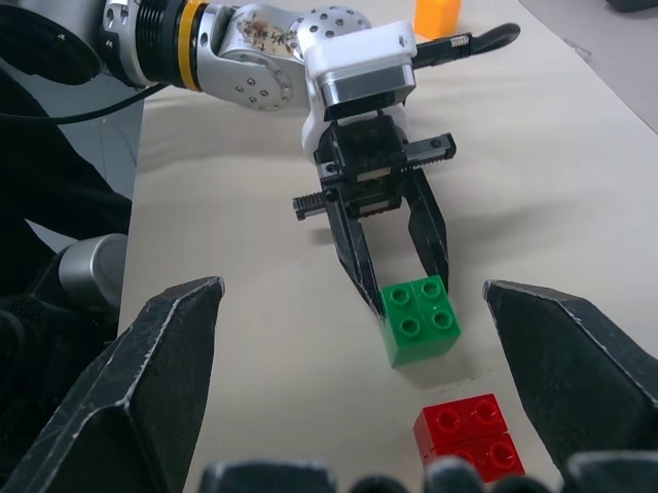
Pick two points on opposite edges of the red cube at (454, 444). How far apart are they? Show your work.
Physical size ≈ 3.9 cm
Opposite edges: (419, 453), (507, 433)
Size in pixels = √((507 − 419)² + (453 − 433)²) = 90 px
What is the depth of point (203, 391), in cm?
8.3
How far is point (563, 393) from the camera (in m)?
0.074
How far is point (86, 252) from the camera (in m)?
0.391
